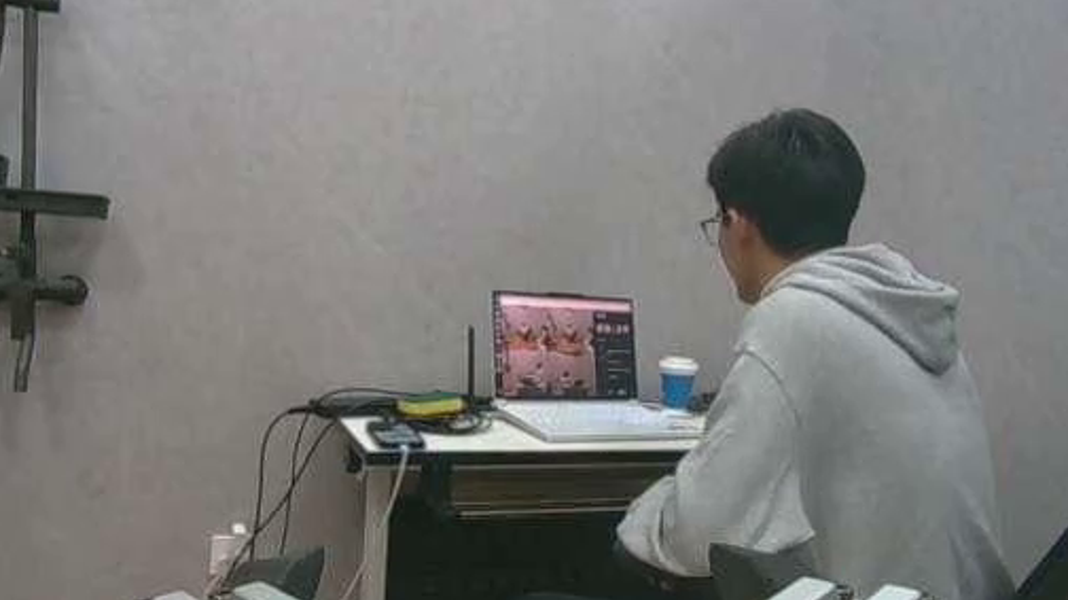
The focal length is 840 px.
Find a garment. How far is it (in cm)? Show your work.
Pixel: (842, 448)
Opposite edges: (725, 380), (997, 545)
Size in pixels = √((997 − 725)² + (545 − 380)²) = 318 px
Real size ≈ 37.6 cm
Depth = focal length × real size / size in pixels = 840 × 37.6 / 318 = 99.3 cm
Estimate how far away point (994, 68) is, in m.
1.69
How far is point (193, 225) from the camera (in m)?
1.71
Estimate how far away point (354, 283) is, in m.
1.83
